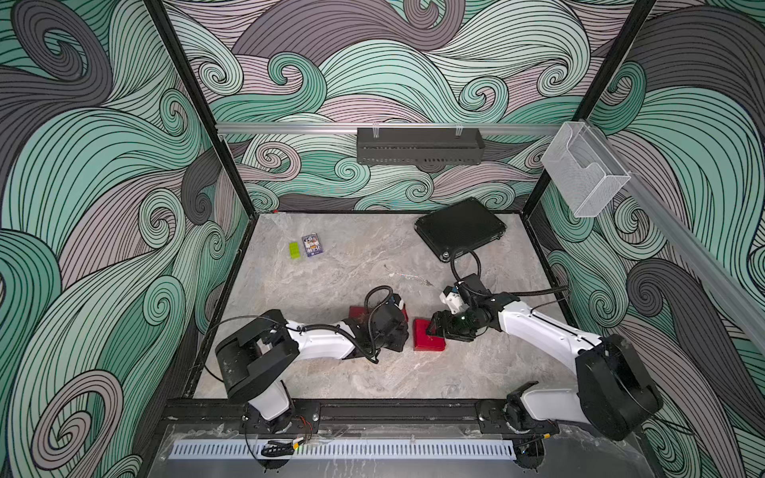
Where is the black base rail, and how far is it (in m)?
(485, 417), 0.733 m
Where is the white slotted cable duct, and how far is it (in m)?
(413, 449), 0.709 m
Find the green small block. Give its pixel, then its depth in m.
(295, 251), 1.087 m
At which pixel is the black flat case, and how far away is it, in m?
(452, 239), 1.084 m
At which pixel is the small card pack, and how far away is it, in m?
(312, 244), 1.104 m
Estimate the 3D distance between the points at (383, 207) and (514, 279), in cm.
58.7
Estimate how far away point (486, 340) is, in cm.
88.5
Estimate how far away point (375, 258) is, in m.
1.088
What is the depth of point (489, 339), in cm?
88.7
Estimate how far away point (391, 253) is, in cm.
110.2
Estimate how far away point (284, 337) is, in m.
0.485
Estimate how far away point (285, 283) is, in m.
1.014
